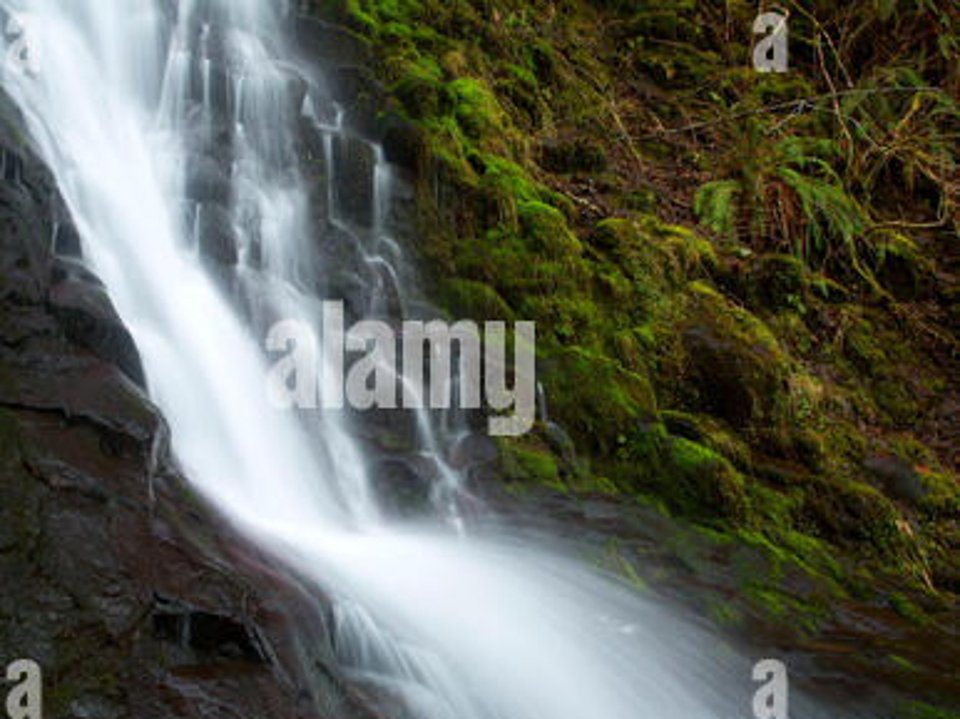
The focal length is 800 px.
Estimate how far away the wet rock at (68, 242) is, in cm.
459.4
